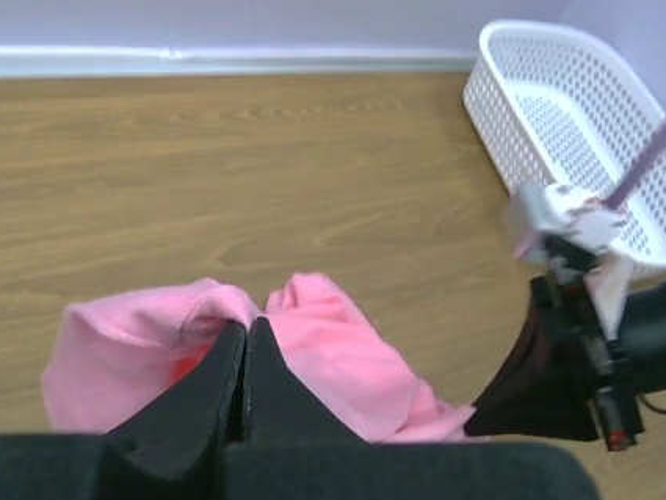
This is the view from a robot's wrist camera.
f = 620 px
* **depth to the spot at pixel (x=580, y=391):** 352 mm
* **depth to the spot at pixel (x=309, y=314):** 525 mm
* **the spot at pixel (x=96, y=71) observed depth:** 616 mm
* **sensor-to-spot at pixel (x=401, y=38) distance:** 819 mm
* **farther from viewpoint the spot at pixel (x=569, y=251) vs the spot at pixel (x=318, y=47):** The spot at pixel (x=318, y=47)
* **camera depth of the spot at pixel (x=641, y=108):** 814 mm
